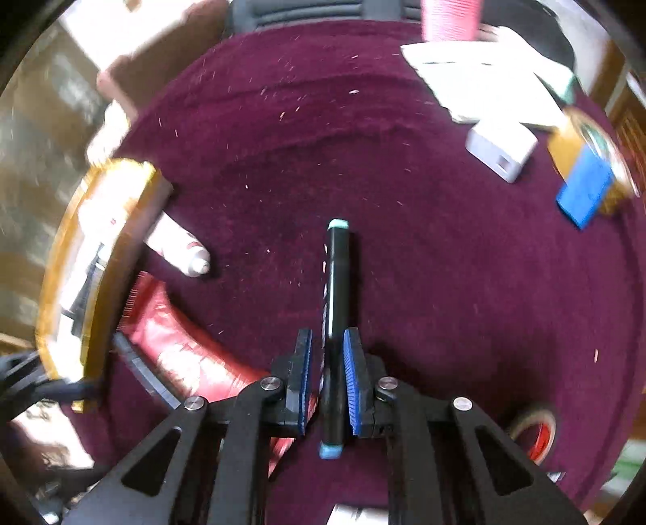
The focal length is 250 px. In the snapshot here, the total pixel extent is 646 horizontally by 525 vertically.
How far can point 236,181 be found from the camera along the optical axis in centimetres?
21.4

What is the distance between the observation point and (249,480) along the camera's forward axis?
0.039m

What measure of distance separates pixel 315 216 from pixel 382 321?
0.092 m

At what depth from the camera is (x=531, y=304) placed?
0.137 metres

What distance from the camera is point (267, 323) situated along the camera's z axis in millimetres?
170

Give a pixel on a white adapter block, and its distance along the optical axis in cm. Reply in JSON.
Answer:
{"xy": [501, 149], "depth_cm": 14.9}

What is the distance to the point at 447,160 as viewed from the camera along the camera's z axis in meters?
0.181

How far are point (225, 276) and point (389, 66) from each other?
0.325m

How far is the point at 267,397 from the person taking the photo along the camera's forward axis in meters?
0.071

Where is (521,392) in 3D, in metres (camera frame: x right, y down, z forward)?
(0.142, 0.086, 0.120)

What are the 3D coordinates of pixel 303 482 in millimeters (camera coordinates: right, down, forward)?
(-15, 149, 130)

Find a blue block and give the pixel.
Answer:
[585, 194]

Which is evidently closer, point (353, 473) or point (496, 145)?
point (353, 473)

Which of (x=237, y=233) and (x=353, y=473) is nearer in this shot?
(x=353, y=473)

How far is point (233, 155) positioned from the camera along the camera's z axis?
0.744ft

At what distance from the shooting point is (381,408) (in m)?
0.071

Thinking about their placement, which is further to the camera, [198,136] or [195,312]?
[198,136]

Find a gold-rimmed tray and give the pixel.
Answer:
(101, 250)

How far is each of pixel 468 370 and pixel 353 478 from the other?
0.353 feet

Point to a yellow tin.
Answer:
(565,141)

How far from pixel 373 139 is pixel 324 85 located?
0.122 metres
